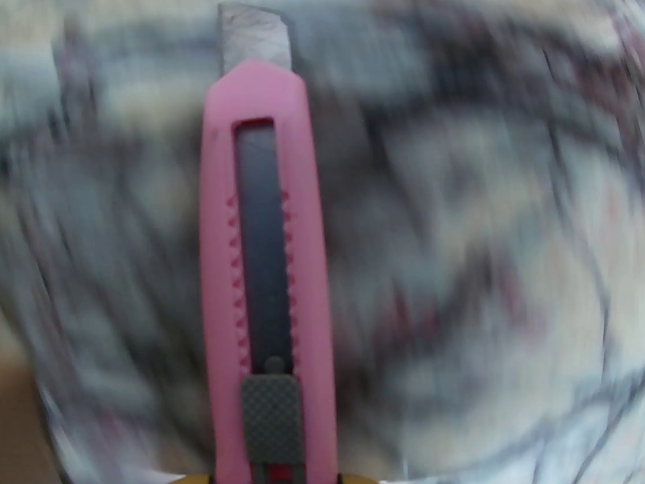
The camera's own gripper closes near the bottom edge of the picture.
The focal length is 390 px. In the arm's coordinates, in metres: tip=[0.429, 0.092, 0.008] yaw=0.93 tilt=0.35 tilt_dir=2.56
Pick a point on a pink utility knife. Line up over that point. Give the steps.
Pink utility knife: at (266, 229)
Spot straight below the gripper: (286, 459)
Error right in the image ≈ -0.004 m
Error up in the image ≈ 0.058 m
Image right, in the arm's axes = (cos(yaw), sin(yaw)) = (cos(0.93), sin(0.93)) = (0.598, 0.802)
Image up, in the arm's axes = (-sin(yaw), cos(yaw)) = (-0.802, 0.598)
Move = error right × image right + error up × image up = -0.004 × (0.598, 0.802) + 0.058 × (-0.802, 0.598) = (-0.049, 0.031) m
Target = tip + move = (0.429, 0.092) + (-0.049, 0.031) = (0.380, 0.123) m
Distance to move = √((-0.049)² + 0.031²) = 0.058 m
Lined up before moving (within 0.02 m)? 0.058 ≥ 0.02, so no
